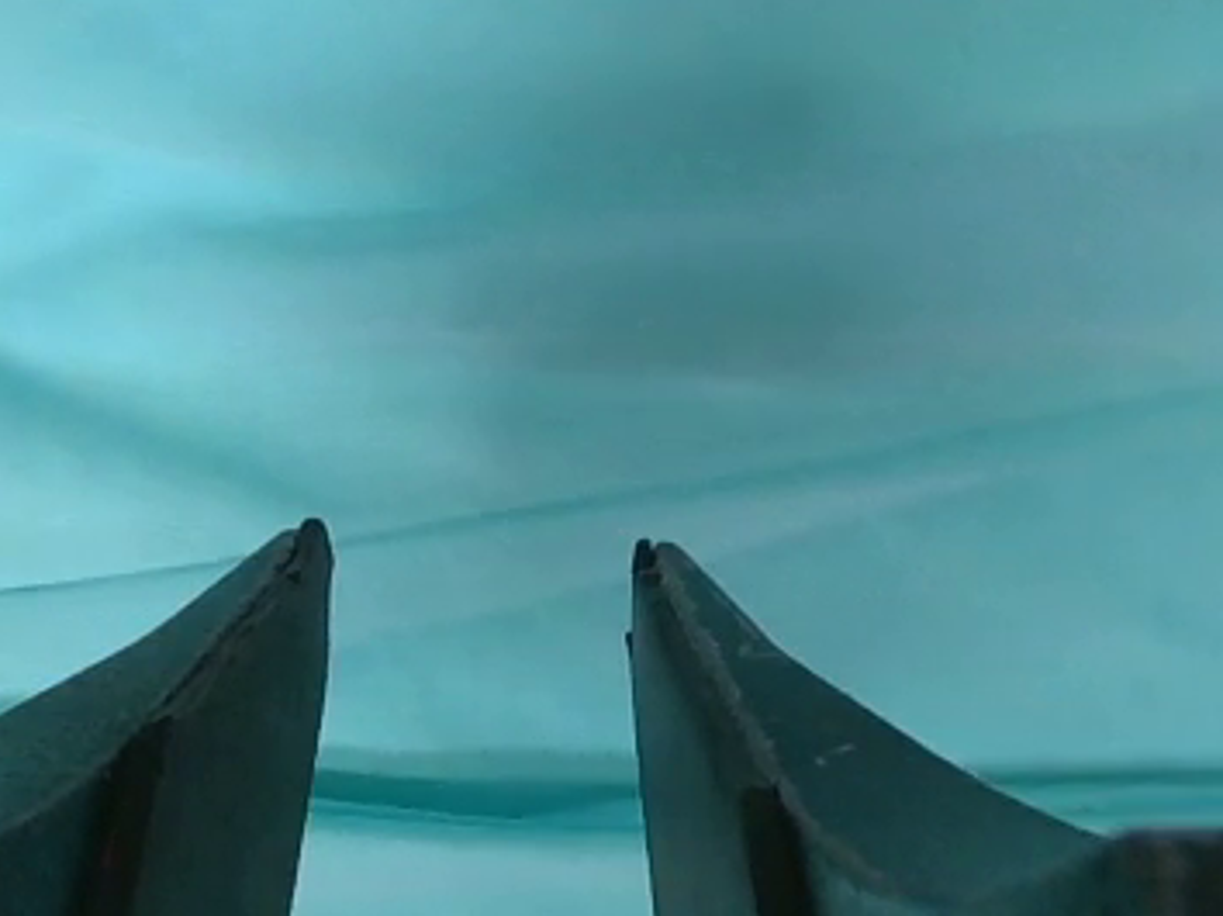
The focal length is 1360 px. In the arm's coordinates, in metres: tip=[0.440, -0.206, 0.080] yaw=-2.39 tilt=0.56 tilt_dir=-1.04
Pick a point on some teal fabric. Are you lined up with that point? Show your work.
Teal fabric: at (1045, 222)
Where the gripper would land: (439, 385)
Offset right in the picture ≈ 0.095 m
Offset up in the picture ≈ 0.024 m
Picture right, in the arm's axes = (cos(yaw), sin(yaw)) = (cos(-2.39), sin(-2.39)) = (-0.731, -0.683)
Picture up, in the arm's axes = (-sin(yaw), cos(yaw)) = (0.683, -0.731)
Move = offset right · picture right + offset up · picture up = 0.095 · (-0.731, -0.683) + 0.024 · (0.683, -0.731) = (-0.053, -0.082) m
Target = tip + move = (0.440, -0.206) + (-0.053, -0.082) = (0.387, -0.288) m
Length of the move = √((-0.053)² + (-0.082)²) = 0.098 m
Lined up (within 0.02 m)? 0.098 ≥ 0.02, so no
